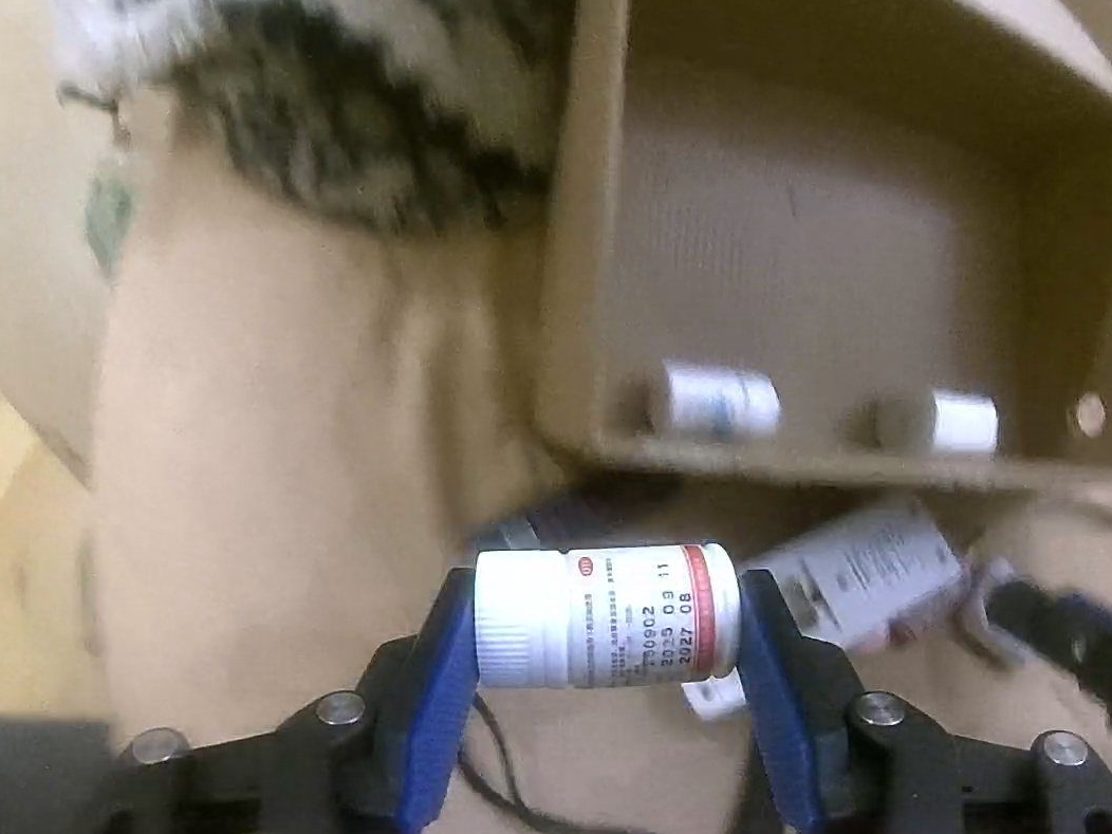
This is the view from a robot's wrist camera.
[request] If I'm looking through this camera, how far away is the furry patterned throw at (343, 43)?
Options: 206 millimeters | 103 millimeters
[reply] 206 millimeters
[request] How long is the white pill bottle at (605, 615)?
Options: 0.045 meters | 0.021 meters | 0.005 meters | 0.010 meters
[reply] 0.045 meters
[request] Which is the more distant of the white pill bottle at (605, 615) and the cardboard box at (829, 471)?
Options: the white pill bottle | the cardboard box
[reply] the cardboard box
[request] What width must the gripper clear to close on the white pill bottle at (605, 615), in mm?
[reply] 24 millimeters
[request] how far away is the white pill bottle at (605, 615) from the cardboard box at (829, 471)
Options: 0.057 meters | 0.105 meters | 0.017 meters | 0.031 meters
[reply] 0.105 meters
